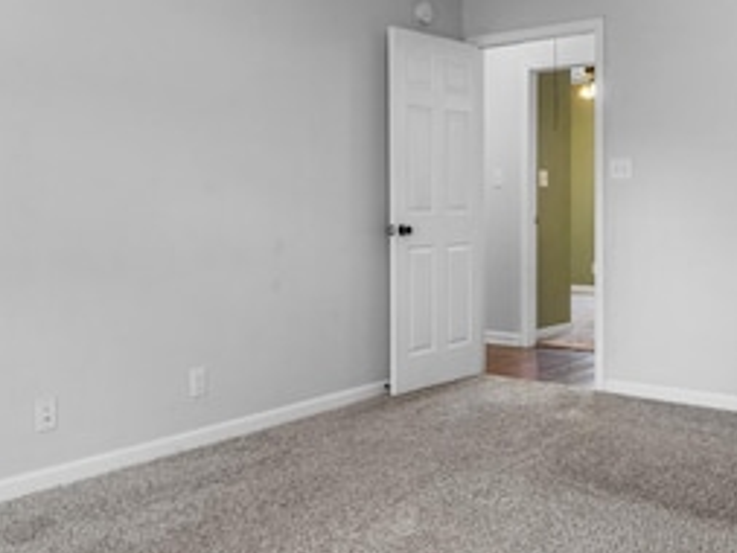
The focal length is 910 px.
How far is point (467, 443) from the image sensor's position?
13.5 ft

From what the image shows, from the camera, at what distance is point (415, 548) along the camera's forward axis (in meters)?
2.95

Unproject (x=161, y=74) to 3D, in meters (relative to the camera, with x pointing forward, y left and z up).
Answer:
(3.93, 0.89, 0.88)

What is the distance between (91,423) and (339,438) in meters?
1.08

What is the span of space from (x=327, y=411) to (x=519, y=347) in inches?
91.7

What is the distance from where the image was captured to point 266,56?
14.4ft

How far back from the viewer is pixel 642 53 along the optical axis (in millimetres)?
4831

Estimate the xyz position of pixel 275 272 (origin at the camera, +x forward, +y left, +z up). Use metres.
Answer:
(4.50, 0.45, 0.03)

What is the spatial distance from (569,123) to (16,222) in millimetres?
5059

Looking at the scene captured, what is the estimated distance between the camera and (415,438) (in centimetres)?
423

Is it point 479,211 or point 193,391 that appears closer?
point 193,391

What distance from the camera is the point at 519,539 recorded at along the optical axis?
3.01 metres

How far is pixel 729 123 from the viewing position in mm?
4556

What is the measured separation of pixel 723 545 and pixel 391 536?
1053 mm

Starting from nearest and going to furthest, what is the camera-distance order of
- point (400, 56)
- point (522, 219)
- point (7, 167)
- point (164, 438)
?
1. point (7, 167)
2. point (164, 438)
3. point (400, 56)
4. point (522, 219)

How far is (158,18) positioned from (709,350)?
3.16m

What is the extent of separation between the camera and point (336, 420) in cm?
456

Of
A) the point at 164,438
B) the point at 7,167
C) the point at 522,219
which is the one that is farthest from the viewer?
the point at 522,219

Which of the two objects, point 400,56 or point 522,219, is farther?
point 522,219

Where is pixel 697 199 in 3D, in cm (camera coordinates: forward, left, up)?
(469, -173, 41)

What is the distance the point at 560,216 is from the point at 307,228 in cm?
323

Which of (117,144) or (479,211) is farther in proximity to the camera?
(479,211)

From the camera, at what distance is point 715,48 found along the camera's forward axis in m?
4.57
